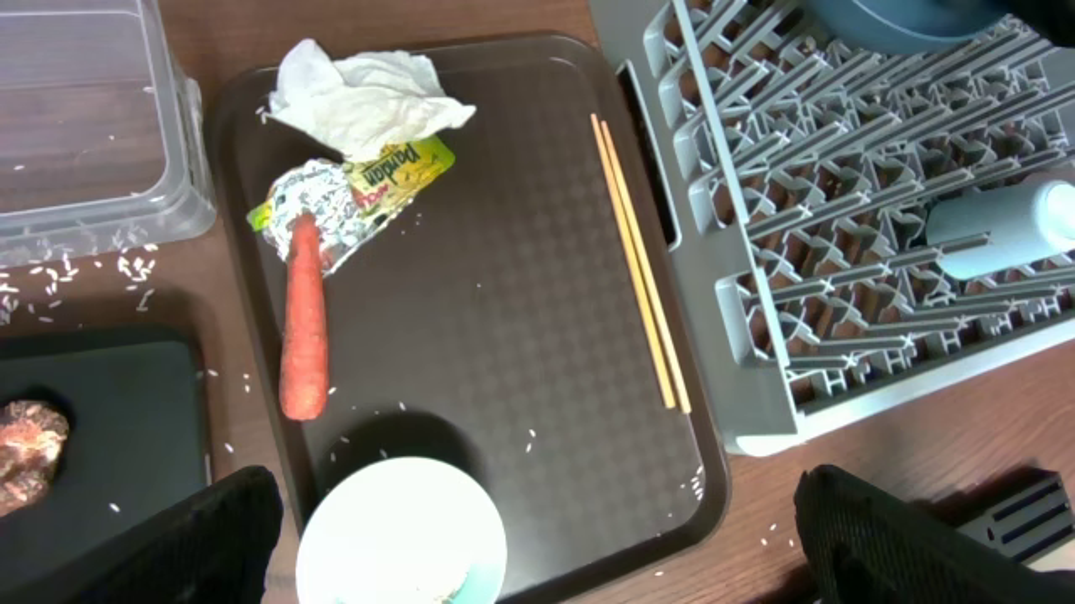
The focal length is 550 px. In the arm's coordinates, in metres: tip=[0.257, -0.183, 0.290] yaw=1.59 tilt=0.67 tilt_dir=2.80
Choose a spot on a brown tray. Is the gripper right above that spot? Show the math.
Brown tray: pixel (487, 333)
Where the gripper would land: (422, 415)
Error right in the picture ≈ 0.043 m
Error up in the picture ≈ 0.058 m
Picture right, in the arm's axes = (cos(yaw), sin(yaw)) = (cos(1.59), sin(1.59)) = (-0.019, 1.000)
Picture up, in the arm's axes = (-sin(yaw), cos(yaw)) = (-1.000, -0.019)
Move = error right * picture right + error up * picture up = 0.043 * (-0.019, 1.000) + 0.058 * (-1.000, -0.019) = (-0.059, 0.042) m
Target = tip + move = (0.257, -0.183) + (-0.059, 0.042) = (0.198, -0.141) m
Distance to move = sqrt((-0.059)^2 + 0.042^2) = 0.072 m
Lined up (within 0.02 m)? 0.072 >= 0.02, so no
